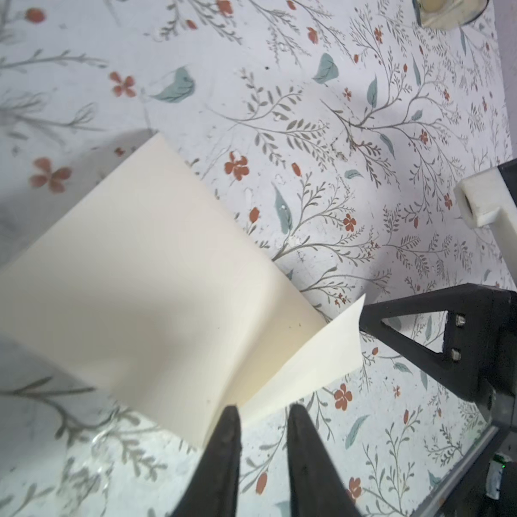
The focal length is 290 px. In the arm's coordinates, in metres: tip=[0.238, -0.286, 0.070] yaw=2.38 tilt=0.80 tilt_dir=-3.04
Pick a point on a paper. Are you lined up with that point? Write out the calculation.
Paper: at (181, 324)
Going straight down, the gripper lands at: (198, 382)
Error right in the image ≈ -0.009 m
Error up in the image ≈ 0.026 m
Image right, in the arm's axes = (cos(yaw), sin(yaw)) = (cos(2.38), sin(2.38)) = (-0.724, 0.690)
Image up, in the arm's axes = (-sin(yaw), cos(yaw)) = (-0.690, -0.724)
Move = error right · image right + error up · image up = -0.009 · (-0.724, 0.690) + 0.026 · (-0.690, -0.724) = (-0.011, -0.025) m
Goal = tip + move = (0.238, -0.286) + (-0.011, -0.025) = (0.227, -0.311) m
Length of the move = √((-0.011)² + (-0.025)²) = 0.027 m
Lined up (within 0.02 m)? 0.027 ≥ 0.02, so no
